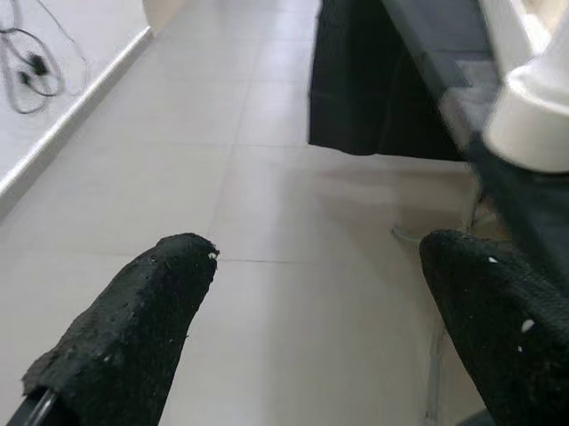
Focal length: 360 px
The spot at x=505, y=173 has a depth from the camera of 0.22 m.
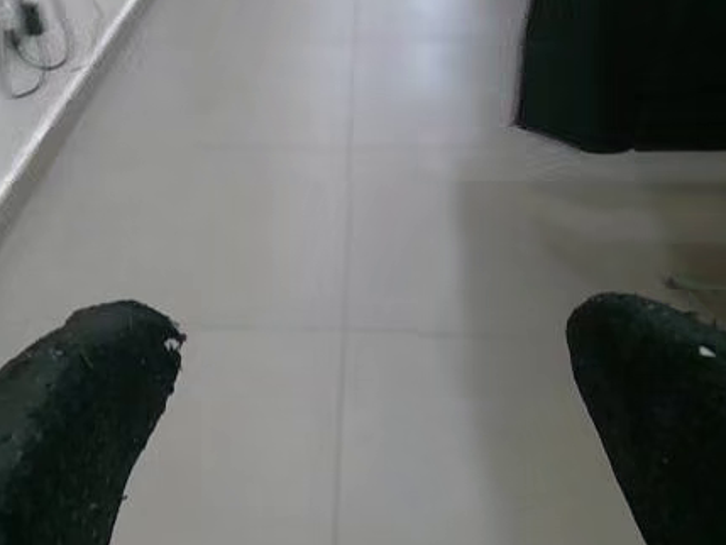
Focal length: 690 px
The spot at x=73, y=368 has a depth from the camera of 0.08 m.
